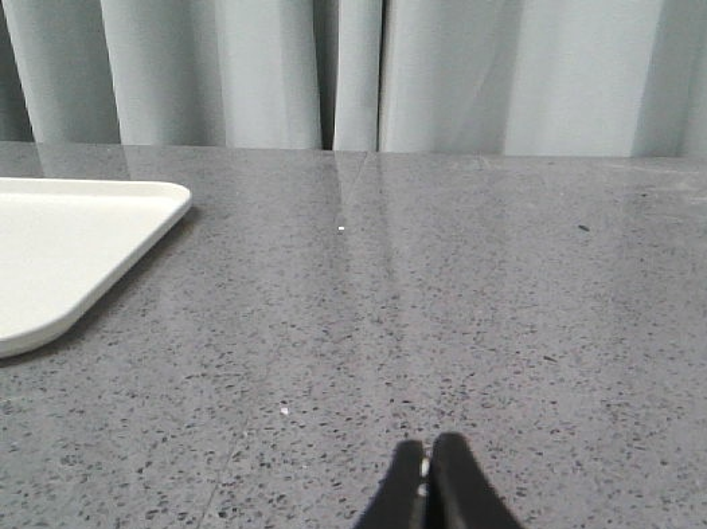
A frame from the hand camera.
Along the tool's pointing axis, how far past the tip is the plate at pixel <81, 257>, in inches? Number only. Answer: 10.6
Which way is the plate at pixel <81, 257> from the gripper, left or right? Answer: left
